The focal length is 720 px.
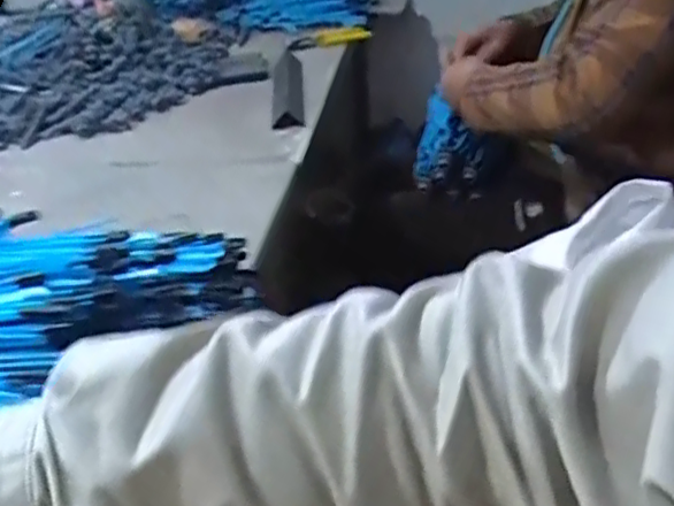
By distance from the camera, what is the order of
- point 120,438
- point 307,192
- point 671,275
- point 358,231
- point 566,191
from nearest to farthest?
point 671,275
point 120,438
point 566,191
point 358,231
point 307,192

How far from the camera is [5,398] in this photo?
0.400 metres

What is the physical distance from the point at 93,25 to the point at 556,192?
2.487 ft

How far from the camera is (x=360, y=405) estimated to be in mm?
237

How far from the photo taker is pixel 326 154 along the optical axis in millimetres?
1472

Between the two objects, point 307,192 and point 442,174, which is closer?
point 442,174

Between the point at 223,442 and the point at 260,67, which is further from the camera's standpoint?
the point at 260,67

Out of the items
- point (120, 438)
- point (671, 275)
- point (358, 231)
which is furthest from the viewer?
point (358, 231)

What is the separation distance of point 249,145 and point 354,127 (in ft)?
1.864

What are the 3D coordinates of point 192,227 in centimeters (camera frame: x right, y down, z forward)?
(-14.9, -2.7, 74.3)

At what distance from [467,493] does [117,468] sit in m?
0.114

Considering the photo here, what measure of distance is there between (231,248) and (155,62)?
2.002 ft

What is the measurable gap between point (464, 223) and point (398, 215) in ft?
0.294

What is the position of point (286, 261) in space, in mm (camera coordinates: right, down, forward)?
(-84, 14, 1213)

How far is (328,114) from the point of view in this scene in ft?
4.767

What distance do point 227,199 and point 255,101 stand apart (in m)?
0.319

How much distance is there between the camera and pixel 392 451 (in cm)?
24.3

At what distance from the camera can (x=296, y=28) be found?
130.8cm

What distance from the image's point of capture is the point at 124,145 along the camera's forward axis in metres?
0.915

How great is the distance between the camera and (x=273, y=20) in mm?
1328

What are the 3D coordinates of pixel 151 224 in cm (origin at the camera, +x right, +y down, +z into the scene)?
(-19.8, -3.0, 77.1)

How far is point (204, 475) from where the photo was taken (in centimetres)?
23.7

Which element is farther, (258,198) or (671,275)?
(258,198)
